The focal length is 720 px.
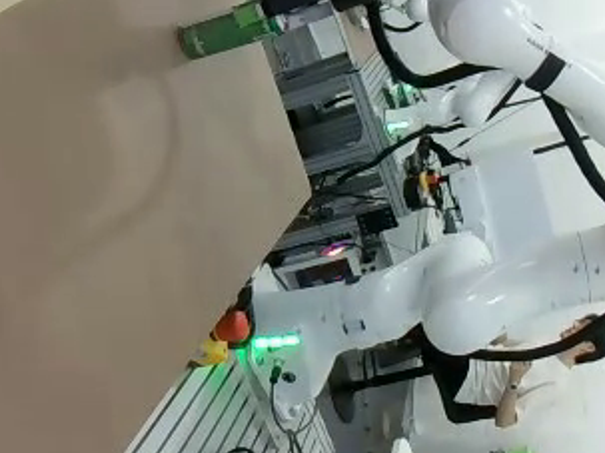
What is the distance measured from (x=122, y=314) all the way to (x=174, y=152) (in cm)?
28.8

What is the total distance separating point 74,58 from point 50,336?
303mm

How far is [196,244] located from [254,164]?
0.344 m

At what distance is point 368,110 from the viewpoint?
258.4 cm

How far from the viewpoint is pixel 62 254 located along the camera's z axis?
619 millimetres

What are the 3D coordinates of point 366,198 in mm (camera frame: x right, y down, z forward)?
(251, -110, 2820)

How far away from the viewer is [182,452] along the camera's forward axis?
0.973m

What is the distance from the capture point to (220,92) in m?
1.145

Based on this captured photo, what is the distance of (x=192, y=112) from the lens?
3.273ft

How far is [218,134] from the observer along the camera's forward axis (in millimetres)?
1090

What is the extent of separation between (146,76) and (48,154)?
0.912 ft

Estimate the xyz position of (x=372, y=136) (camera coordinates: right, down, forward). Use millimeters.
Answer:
(256, -327, 2612)

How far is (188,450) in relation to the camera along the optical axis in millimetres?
988

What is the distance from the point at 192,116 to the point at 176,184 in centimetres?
14.0

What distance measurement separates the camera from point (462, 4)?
0.767 metres

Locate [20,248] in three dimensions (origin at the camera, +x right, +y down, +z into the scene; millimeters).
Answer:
(-229, 17, 560)

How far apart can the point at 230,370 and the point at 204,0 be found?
604 millimetres

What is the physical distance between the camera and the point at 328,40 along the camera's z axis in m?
3.753
